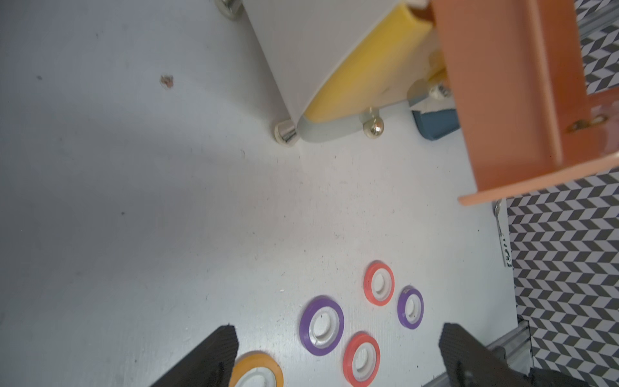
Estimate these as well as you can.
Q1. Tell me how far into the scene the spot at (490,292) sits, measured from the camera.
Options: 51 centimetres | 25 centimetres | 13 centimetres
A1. 51 centimetres

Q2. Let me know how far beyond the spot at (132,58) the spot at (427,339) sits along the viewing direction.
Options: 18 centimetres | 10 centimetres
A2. 18 centimetres

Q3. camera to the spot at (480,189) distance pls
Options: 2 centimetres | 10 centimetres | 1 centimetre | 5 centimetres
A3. 10 centimetres

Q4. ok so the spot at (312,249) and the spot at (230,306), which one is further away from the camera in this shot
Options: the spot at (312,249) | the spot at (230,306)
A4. the spot at (312,249)

